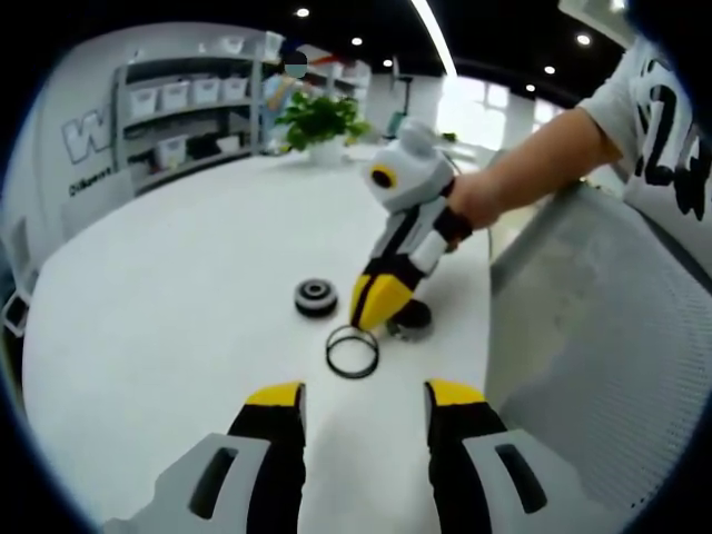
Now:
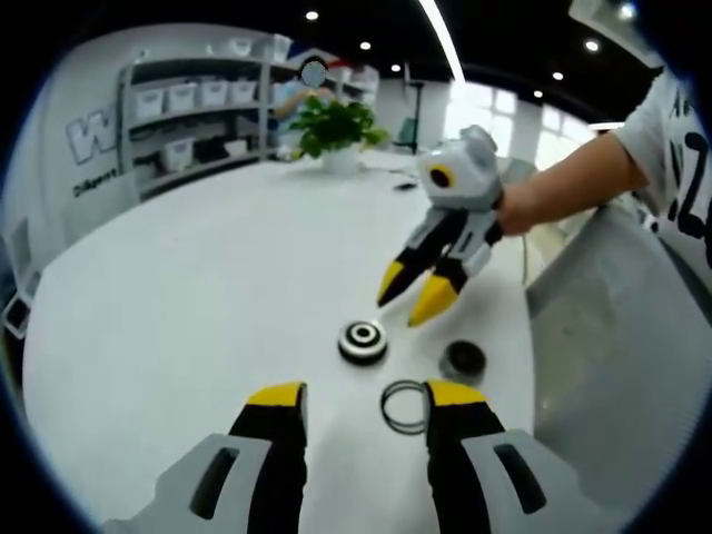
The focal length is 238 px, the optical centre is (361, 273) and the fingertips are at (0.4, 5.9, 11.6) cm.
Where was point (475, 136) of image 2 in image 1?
[410, 128]
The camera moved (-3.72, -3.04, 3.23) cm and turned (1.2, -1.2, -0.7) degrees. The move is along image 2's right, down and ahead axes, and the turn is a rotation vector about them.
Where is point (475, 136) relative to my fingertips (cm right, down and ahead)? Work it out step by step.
Match in image 1: (410, 128)
Lens distortion: too large to triangulate
Depth ≈ 17.0 cm
Right of the camera ≈ 10.3 cm
Down from the camera ≈ -12.4 cm
From the fingertips = (right, down, depth) − fingertips = (10.3, -12.4, 17.0) − (0.4, 5.9, 11.6) = (9.9, -18.3, 5.4) cm
Between the fingers? no
